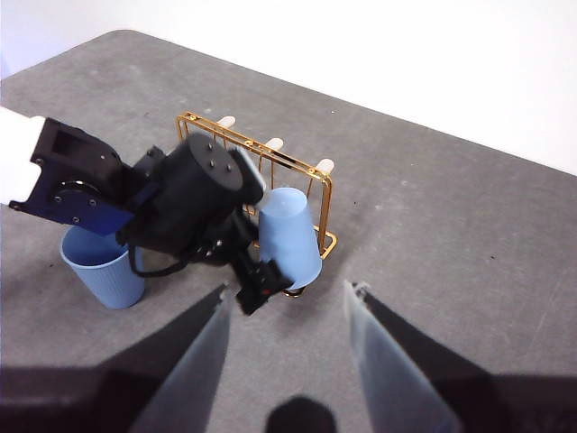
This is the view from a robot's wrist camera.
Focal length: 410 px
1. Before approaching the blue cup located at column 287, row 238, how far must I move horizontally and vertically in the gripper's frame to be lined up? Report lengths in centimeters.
left 0.8; down 10.3
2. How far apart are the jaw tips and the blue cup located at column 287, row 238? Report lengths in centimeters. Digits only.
28.8
